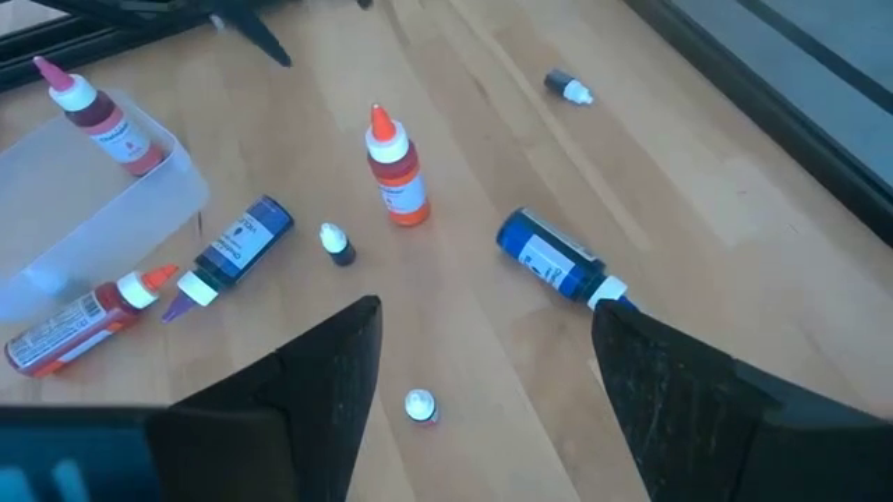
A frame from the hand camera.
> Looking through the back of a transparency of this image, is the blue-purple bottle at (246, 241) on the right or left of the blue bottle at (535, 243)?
right
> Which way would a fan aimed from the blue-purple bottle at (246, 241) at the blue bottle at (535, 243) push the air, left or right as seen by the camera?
right
